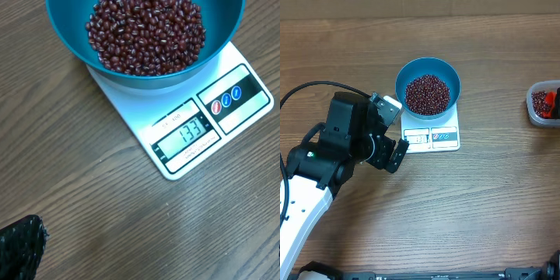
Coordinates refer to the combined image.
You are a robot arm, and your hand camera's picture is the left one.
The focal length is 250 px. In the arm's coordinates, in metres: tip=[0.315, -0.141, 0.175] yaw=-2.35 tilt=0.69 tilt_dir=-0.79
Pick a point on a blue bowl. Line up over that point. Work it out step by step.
Blue bowl: pixel (70, 23)
Going straight down, the gripper lands at: (164, 211)
Gap right in the image ≈ -0.091 m
Gap up in the image ≈ 0.169 m
Image right, in the arm's axes = (cos(yaw), sin(yaw)) = (cos(-2.35), sin(-2.35)) = (-0.703, -0.711)
Image up, in the arm's axes = (-sin(yaw), cos(yaw)) = (0.711, -0.703)
Move = gap right × image right + gap up × image up = -0.091 × (-0.703, -0.711) + 0.169 × (0.711, -0.703) = (0.184, -0.054) m
New position = tip + move = (0.315, -0.141) + (0.184, -0.054) = (0.499, -0.195) m
Length of the move = √(0.184² + (-0.054)²) = 0.192 m
Lined up already (within 0.02 m)? 0.192 ≥ 0.02, so no
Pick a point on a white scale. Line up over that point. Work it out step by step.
White scale: pixel (183, 128)
Going straight down, the gripper lands at: (164, 211)
Gap right in the image ≈ 0.018 m
Gap up in the image ≈ 0.087 m
Image right, in the arm's axes = (cos(yaw), sin(yaw)) = (cos(-2.35), sin(-2.35)) = (-0.703, -0.711)
Image up, in the arm's axes = (-sin(yaw), cos(yaw)) = (0.711, -0.703)
Move = gap right × image right + gap up × image up = 0.018 × (-0.703, -0.711) + 0.087 × (0.711, -0.703) = (0.049, -0.074) m
New position = tip + move = (0.315, -0.141) + (0.049, -0.074) = (0.364, -0.215) m
Length of the move = √(0.049² + (-0.074)²) = 0.089 m
Lined up already (within 0.02 m)? 0.089 ≥ 0.02, so no
